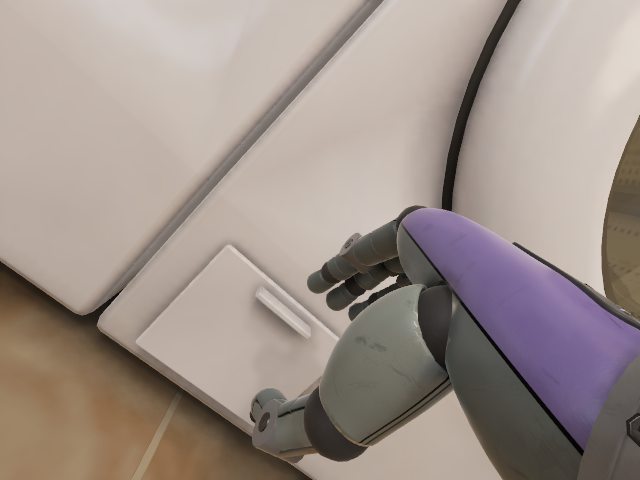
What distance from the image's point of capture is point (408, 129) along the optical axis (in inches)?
9.89

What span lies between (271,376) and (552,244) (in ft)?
0.843

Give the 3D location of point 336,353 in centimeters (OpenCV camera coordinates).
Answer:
(0.5, 3.2, 9.2)

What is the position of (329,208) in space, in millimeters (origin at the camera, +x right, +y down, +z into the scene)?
(8, -26, 265)

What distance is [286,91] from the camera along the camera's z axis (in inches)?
9.71

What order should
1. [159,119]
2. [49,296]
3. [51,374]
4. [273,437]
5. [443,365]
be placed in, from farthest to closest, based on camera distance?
[49,296] → [51,374] → [159,119] → [273,437] → [443,365]

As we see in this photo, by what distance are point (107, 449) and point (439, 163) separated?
0.347 m

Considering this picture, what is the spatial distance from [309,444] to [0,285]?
33.2cm

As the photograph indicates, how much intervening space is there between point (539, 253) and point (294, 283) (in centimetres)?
19.2

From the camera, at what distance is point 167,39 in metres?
0.226

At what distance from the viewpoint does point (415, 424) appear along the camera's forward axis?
1.095ft

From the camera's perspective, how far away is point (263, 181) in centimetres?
25.6

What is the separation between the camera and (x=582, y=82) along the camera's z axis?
0.206m

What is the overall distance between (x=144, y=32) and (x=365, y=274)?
22.6 centimetres

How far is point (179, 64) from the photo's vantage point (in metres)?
0.231

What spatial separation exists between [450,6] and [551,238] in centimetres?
18.3

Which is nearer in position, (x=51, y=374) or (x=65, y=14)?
(x=65, y=14)

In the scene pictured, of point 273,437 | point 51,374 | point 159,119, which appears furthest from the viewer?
point 51,374

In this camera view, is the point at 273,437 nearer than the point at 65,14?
Yes

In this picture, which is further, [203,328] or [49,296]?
[49,296]

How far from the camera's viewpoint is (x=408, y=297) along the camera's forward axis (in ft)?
0.272

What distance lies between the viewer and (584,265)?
0.239 meters

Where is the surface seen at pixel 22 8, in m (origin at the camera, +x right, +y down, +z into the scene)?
(-0.201, -0.157, 0.217)
